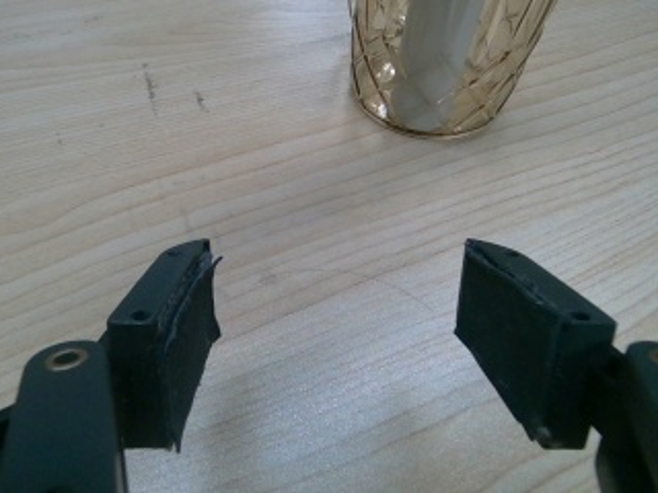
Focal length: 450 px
How far from the camera would you say the cup at (453, 62) is? A rough figure will do. Use a full sentence. The distance from the camera to the cup at (453, 62) is 0.17 m.
what is distance between the cup at (453, 62) and the point at (381, 467)
A rough figure will do. Use a full sentence. Between the cup at (453, 62) and the point at (381, 467), the distance is 0.14 m.
quick check: the point at (346, 364) or the point at (75, 237) closer to cam? Use a full sentence. Comparing the point at (346, 364) and the point at (75, 237), the smaller distance from the camera belongs to the point at (346, 364).
Which lies at a shorter distance from the camera: the point at (381, 467) or the point at (155, 239)? Use a full sentence. Measured from the camera, the closer of the point at (381, 467) and the point at (155, 239) is the point at (381, 467).
Which is closest to the camera between the point at (619, 200) and the point at (562, 40)? Use a full sentence. In this photo, of the point at (619, 200) and the point at (562, 40), the one closer to the camera is the point at (619, 200).
